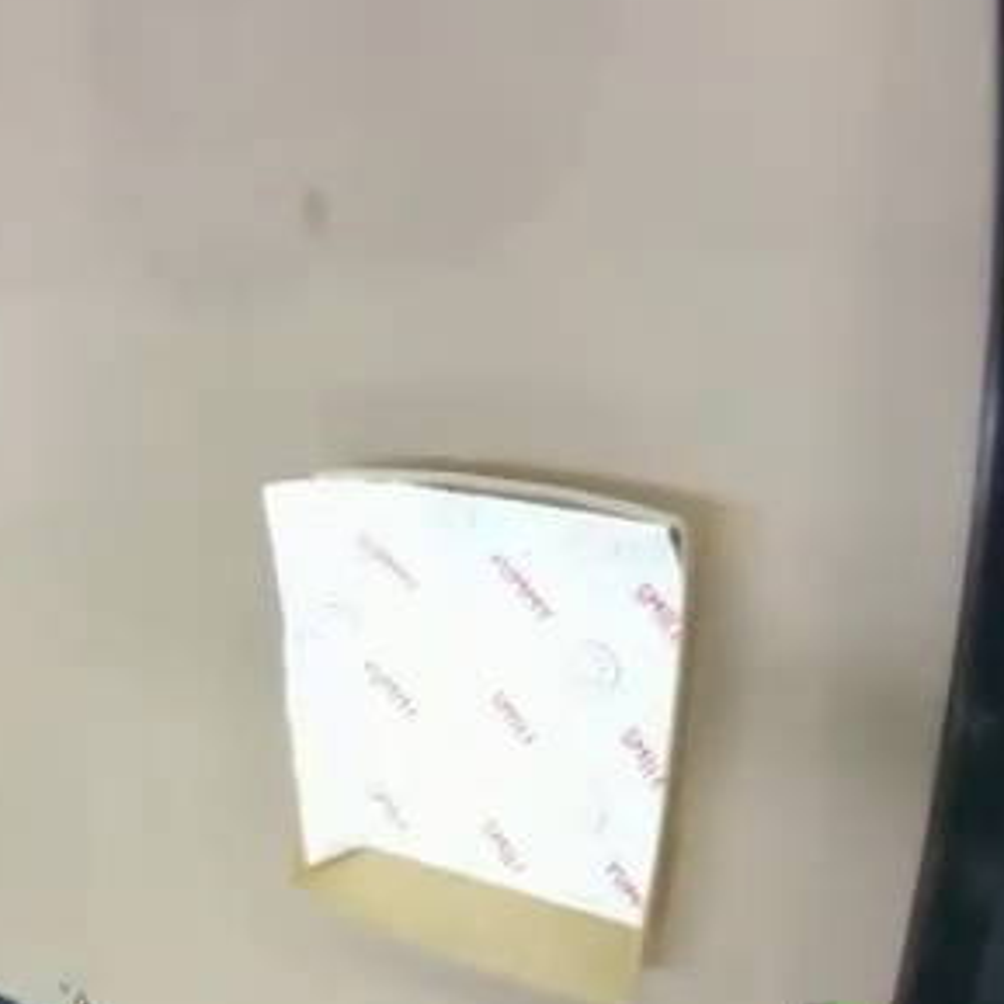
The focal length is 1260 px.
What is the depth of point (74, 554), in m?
0.491
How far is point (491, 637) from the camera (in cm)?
38.6
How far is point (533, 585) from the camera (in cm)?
37.3
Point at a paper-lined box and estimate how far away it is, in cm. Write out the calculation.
Position in the image: (477, 630)
Edge pixels: (450, 958), (481, 476)
Apparent size = sqrt((481 - 450)^2 + (958 - 476)^2) = 483 px
Physical size ≈ 15.2 cm
Distance = focal length * physical size / apparent size = 1260 * 15.2 / 483 = 39.7 cm
